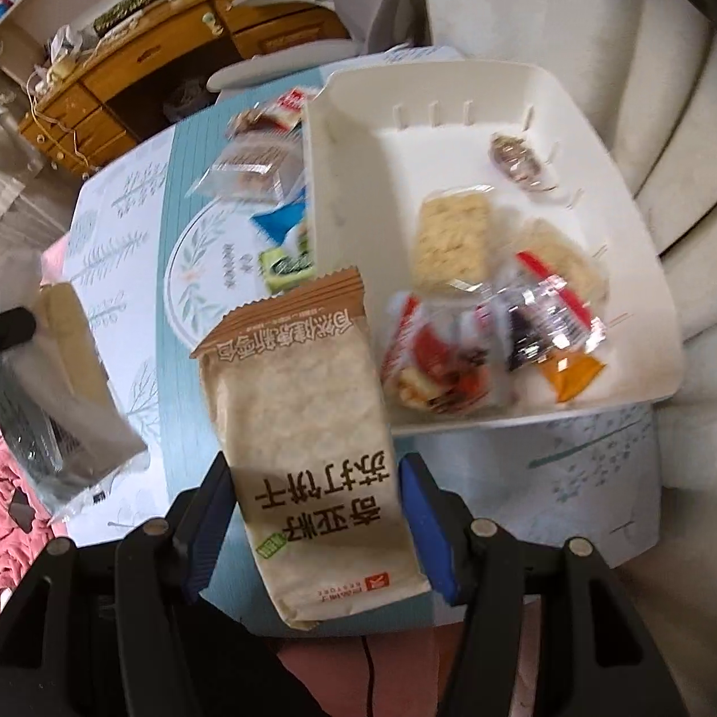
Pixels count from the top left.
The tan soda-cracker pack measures 1.9 inches across.
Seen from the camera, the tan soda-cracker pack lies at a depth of 3.9 inches.
